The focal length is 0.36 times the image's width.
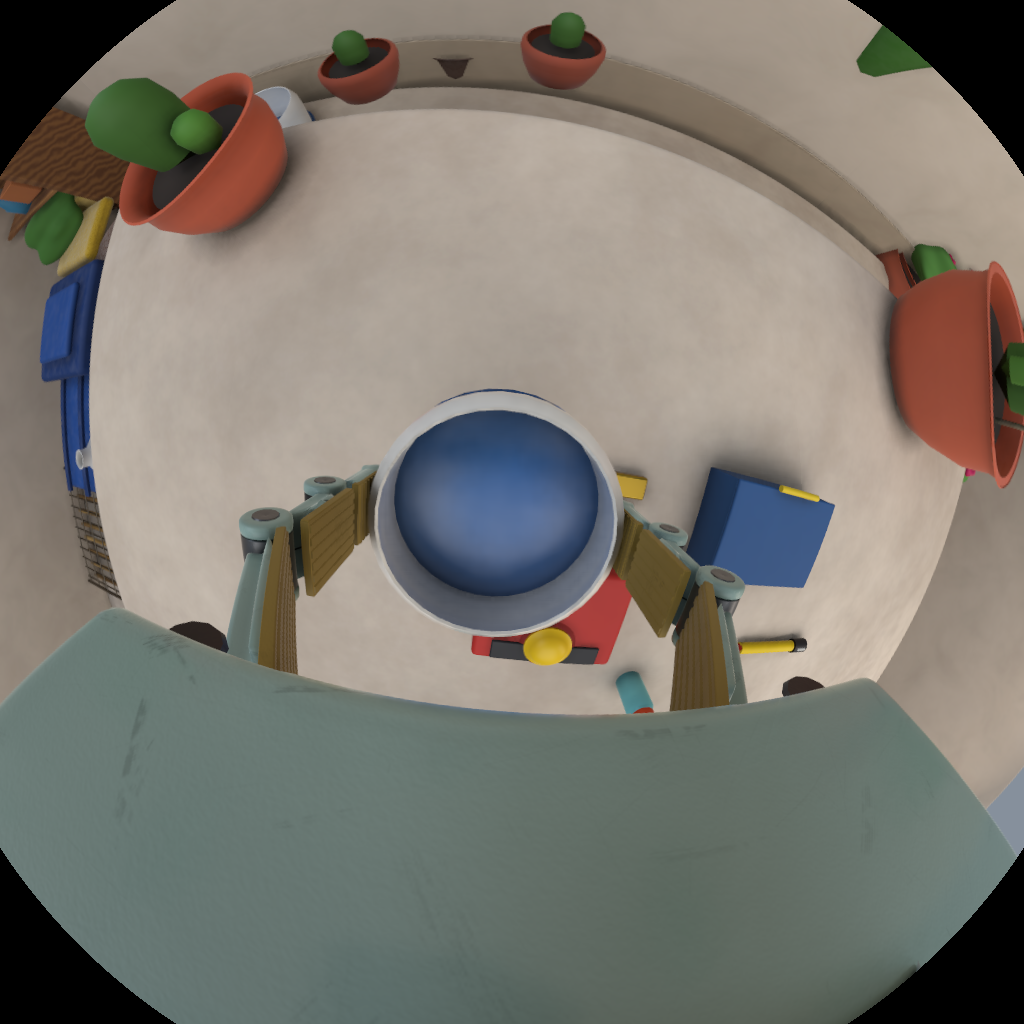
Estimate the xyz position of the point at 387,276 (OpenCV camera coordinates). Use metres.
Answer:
(-0.130, -0.245, 0.316)

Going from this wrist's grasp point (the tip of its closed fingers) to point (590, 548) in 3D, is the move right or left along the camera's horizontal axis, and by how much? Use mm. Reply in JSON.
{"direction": "right", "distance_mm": 57}

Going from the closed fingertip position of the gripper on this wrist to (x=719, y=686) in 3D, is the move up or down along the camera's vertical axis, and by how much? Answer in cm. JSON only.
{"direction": "down", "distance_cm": 3.7}

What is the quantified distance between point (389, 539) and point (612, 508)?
0.417 ft

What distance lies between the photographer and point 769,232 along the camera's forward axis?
29.4 centimetres

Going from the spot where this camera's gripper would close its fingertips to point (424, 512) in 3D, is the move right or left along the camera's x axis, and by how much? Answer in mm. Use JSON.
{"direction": "left", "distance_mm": 44}

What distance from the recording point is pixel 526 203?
294 mm

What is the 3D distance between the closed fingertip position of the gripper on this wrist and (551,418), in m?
0.06

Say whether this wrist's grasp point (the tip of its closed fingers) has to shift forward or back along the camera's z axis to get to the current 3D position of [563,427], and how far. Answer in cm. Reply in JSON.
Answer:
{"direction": "back", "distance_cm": 3.7}

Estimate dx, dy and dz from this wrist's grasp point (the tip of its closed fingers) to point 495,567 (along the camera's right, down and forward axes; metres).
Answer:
(-0.002, 0.033, 0.033)

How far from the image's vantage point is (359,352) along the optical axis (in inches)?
13.43

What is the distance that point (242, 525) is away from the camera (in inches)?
4.00

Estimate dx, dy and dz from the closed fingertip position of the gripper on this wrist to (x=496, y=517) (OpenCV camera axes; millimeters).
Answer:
(-1, 1, 22)

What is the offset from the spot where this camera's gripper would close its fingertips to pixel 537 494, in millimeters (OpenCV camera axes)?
(24, -13, 18)

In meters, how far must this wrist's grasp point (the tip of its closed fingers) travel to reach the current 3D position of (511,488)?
0.03

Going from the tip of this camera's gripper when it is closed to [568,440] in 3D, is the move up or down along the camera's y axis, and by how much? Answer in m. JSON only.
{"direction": "up", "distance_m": 0.044}

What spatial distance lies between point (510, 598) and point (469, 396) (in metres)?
0.13

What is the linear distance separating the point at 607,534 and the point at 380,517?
0.418 feet

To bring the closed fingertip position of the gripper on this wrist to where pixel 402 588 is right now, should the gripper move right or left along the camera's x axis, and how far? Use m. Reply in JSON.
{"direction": "left", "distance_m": 0.050}

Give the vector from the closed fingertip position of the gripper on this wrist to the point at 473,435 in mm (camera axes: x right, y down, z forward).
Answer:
(-13, -46, 6)
